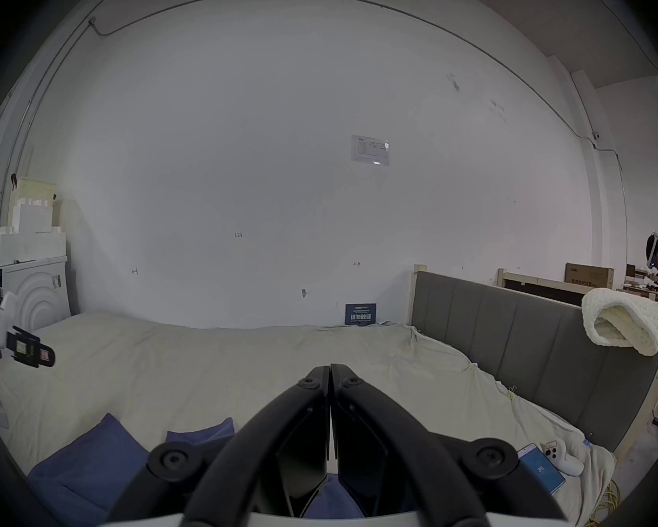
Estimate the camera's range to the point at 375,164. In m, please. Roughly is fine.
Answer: 1.15 m
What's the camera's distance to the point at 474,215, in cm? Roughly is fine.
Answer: 130 cm
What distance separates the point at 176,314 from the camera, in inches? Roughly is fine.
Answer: 40 in
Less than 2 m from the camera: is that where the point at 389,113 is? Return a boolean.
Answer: true
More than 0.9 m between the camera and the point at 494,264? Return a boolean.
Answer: true
